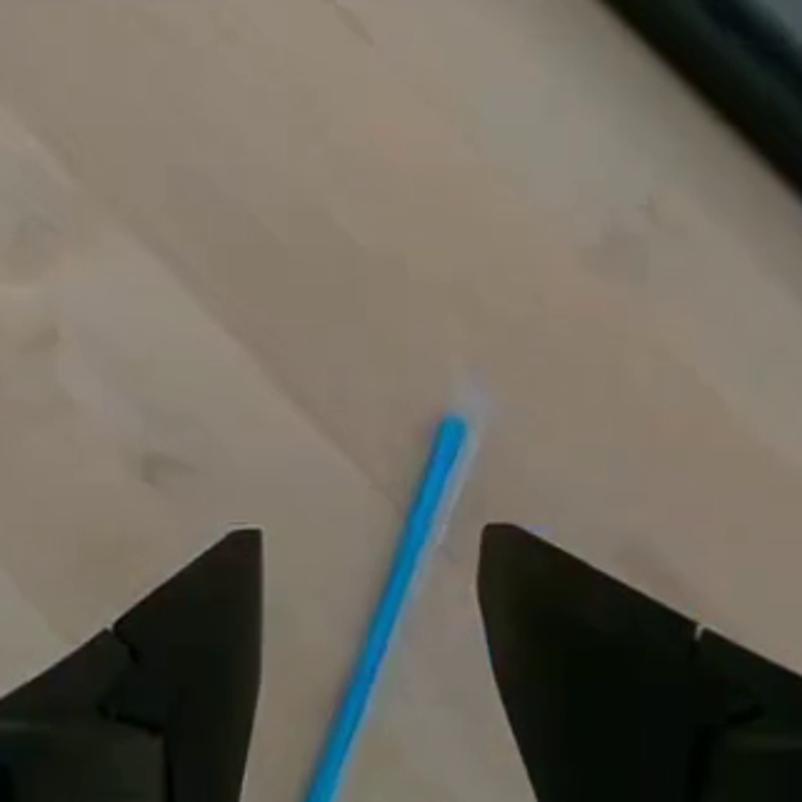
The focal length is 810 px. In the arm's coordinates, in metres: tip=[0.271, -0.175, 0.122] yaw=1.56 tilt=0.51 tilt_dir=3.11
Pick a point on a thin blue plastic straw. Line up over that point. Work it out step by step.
Thin blue plastic straw: pixel (393, 590)
Where the gripper would land: (322, 548)
Gap right in the image: about 0.019 m
Gap up in the image: about -0.011 m
Image right, in the arm's axes = (cos(yaw), sin(yaw)) = (cos(1.56), sin(1.56)) = (0.011, 1.000)
Image up, in the arm's axes = (-sin(yaw), cos(yaw)) = (-1.000, 0.011)
Move = gap right * image right + gap up * image up = 0.019 * (0.011, 1.000) + (-0.011) * (-1.000, 0.011) = (0.011, 0.019) m
Goal = tip + move = (0.271, -0.175) + (0.011, 0.019) = (0.282, -0.156) m
Length of the move = sqrt(0.011^2 + 0.019^2) = 0.022 m
Lined up to begin with (within 0.02 m)? 0.022 >= 0.02, so no
